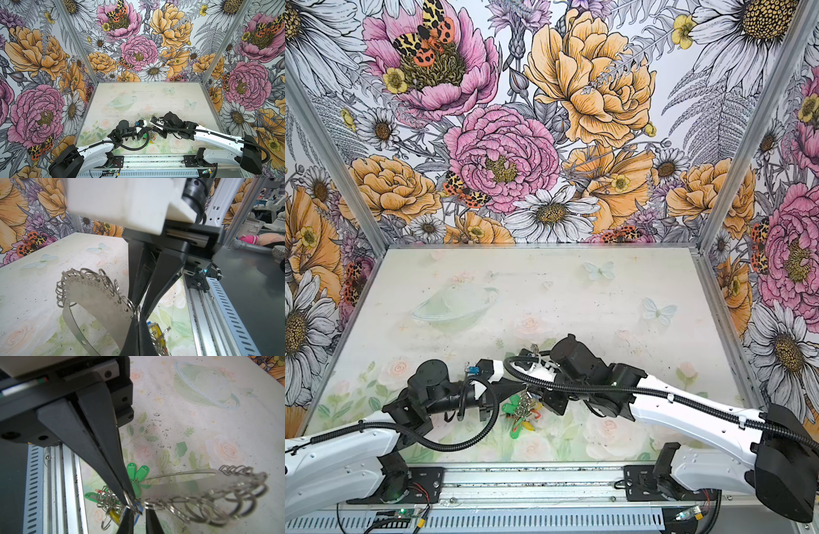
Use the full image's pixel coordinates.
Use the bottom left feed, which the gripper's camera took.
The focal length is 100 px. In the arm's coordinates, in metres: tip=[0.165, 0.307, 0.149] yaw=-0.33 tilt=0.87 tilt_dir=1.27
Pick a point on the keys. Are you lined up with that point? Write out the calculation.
Keys: pixel (139, 505)
Going straight down, the gripper lands at: (138, 507)
Offset right in the image: about 0.001 m
Offset up in the image: about 0.003 m
Image right, in the arm's axes = (cos(yaw), sin(yaw)) = (cos(-0.33), sin(-0.33)) = (0.946, -0.324)
Image up, in the arm's axes = (-sin(yaw), cos(yaw)) = (0.324, 0.946)
Move = offset right * image right + offset up * image up = 0.001 * (0.946, -0.324) + 0.003 * (0.324, 0.946) = (0.002, 0.003) m
New position = tip + move = (0.165, 0.307) + (0.002, 0.003) = (0.167, 0.310) m
Length of the move = sqrt(0.002^2 + 0.003^2) = 0.004 m
Lined up (within 0.02 m)? 0.004 < 0.02, so yes
